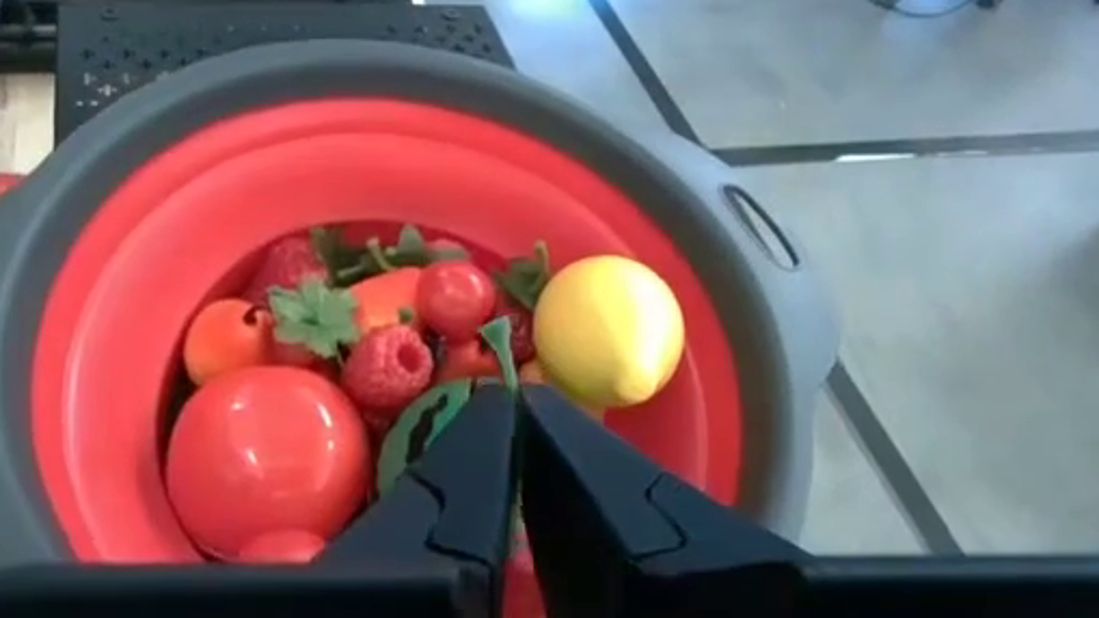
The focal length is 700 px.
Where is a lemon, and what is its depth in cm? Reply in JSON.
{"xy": [609, 329], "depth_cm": 19.2}
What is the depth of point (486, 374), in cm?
20.0
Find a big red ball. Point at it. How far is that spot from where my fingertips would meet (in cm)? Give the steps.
Where the fingertips would meet: at (527, 424), depth: about 10.9 cm
Big red ball: at (266, 461), depth: about 17.6 cm
Forward = object depth - fingertip depth = 17.6 - 10.9 = 6.7 cm
Right of the fingertips: about -5.9 cm
Down from the fingertips: about 2.1 cm
Total distance = sqrt(forward^2 + right^2 + down^2) = sqrt(6.7^2 + (-5.9)^2 + 2.1^2) = 9.2 cm
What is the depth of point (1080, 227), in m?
2.07
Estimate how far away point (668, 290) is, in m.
0.20
